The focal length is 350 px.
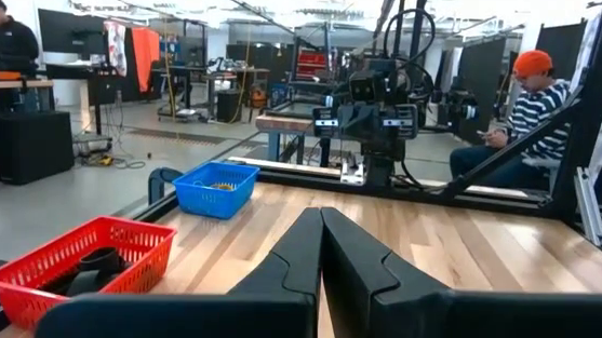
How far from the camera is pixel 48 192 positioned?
276.5cm

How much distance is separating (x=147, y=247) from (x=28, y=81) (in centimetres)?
349.4

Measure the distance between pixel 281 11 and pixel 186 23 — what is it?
1323 mm

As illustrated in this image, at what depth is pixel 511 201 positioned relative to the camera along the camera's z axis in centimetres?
73.8

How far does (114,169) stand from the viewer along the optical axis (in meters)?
3.45

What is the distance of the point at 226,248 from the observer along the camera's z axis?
0.50 meters

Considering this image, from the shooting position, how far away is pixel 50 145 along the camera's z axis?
3.07 m

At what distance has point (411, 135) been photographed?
0.57 metres

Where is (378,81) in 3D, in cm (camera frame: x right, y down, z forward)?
(13.1, -14.9, 59.6)

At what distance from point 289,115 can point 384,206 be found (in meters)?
1.34

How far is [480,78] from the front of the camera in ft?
13.56

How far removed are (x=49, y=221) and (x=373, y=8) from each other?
13.674ft

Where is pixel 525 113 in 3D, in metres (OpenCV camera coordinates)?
(1.478, -0.363, 2.327)

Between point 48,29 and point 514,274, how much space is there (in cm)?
440.8

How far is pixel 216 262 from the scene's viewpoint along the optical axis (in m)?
0.46

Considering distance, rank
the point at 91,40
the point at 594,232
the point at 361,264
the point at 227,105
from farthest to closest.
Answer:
the point at 227,105 → the point at 91,40 → the point at 594,232 → the point at 361,264

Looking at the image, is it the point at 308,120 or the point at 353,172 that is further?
the point at 308,120

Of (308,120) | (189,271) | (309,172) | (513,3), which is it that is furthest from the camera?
(513,3)

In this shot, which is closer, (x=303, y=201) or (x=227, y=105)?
(x=303, y=201)

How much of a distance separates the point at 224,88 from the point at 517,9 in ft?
12.77

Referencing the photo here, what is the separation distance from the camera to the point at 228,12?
15.417 ft

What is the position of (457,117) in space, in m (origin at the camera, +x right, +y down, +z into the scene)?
(0.749, -0.249, 1.692)

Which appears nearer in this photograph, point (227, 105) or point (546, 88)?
point (546, 88)
